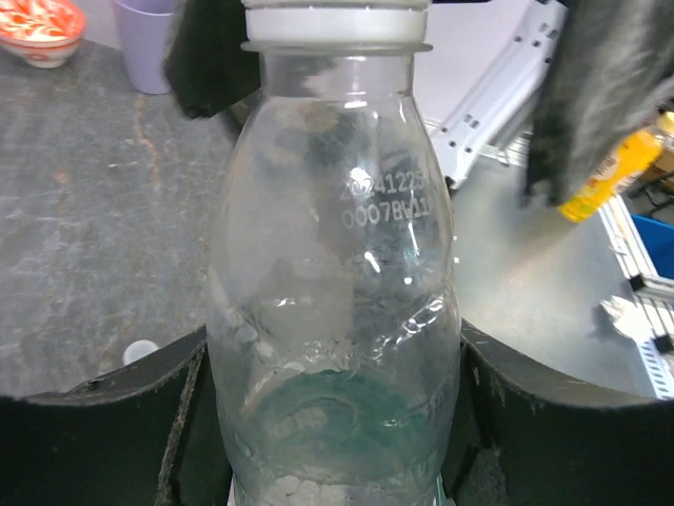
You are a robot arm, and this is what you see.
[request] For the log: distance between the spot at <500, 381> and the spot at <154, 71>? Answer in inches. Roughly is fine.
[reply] 25 inches
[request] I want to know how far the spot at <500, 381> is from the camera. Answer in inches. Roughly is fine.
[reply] 3 inches
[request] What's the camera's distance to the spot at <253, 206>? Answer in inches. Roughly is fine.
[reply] 3 inches
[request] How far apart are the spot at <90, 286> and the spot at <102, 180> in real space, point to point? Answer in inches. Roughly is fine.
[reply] 6 inches
